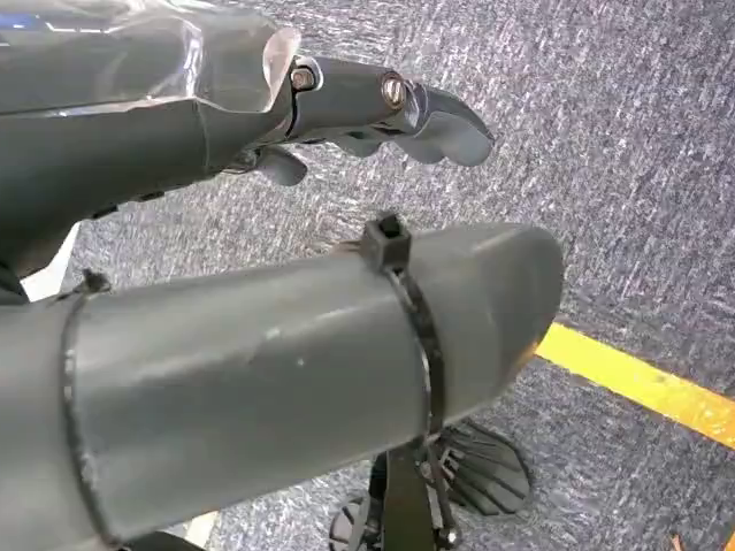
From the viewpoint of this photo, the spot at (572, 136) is 552 mm away.
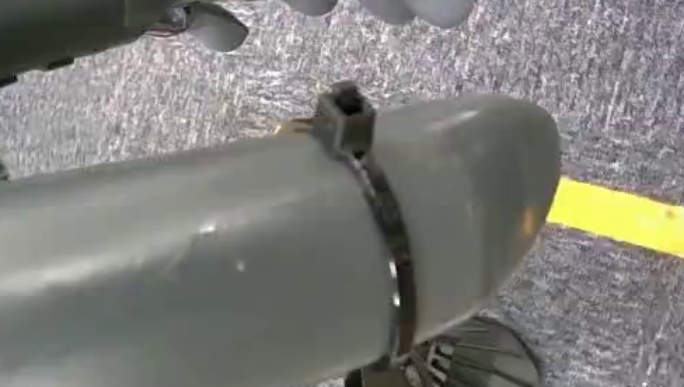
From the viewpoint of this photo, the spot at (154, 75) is 783 mm away.
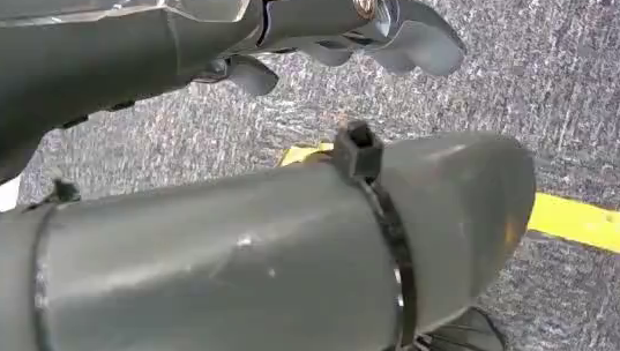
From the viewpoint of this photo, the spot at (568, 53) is 524 mm away.
